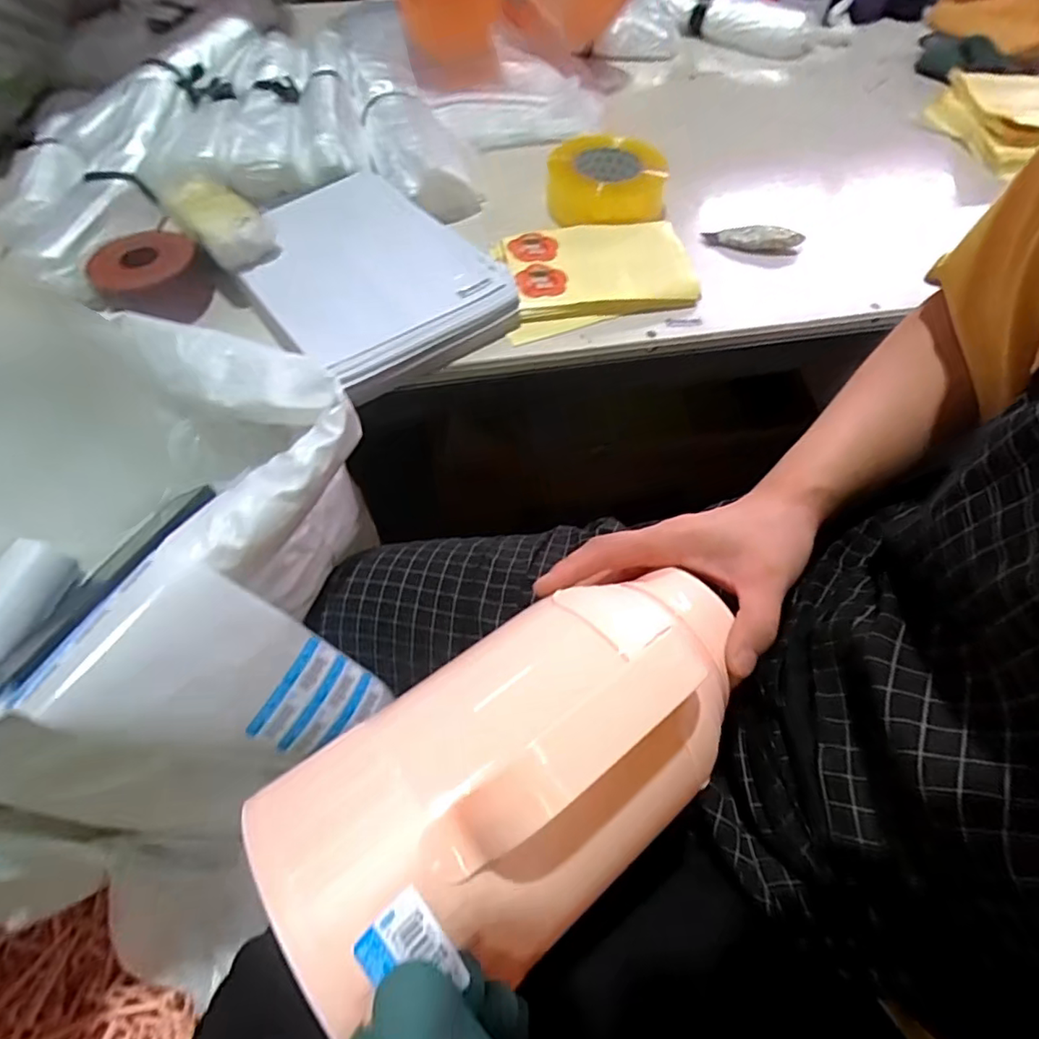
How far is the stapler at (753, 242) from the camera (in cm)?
65.3
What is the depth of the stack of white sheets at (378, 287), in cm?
58.8
